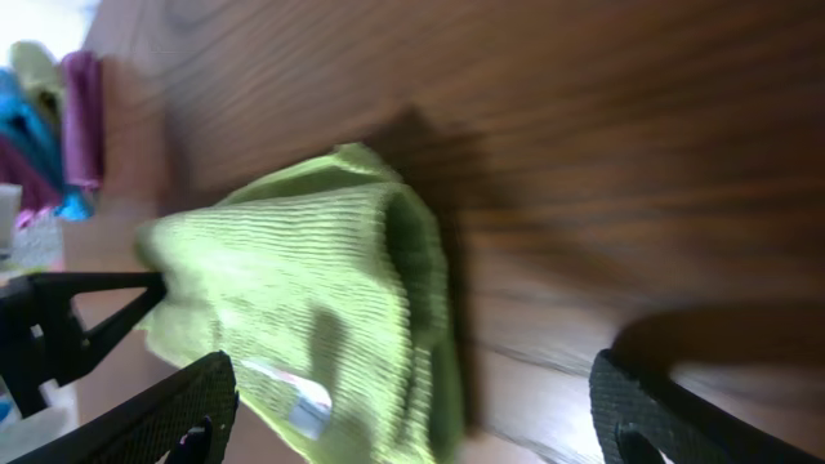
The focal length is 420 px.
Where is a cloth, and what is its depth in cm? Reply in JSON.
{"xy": [79, 65], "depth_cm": 44.1}
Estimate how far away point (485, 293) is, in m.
0.116
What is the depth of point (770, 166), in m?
0.072
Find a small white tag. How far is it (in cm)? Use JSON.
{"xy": [311, 413], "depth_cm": 15.4}
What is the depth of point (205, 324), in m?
0.236
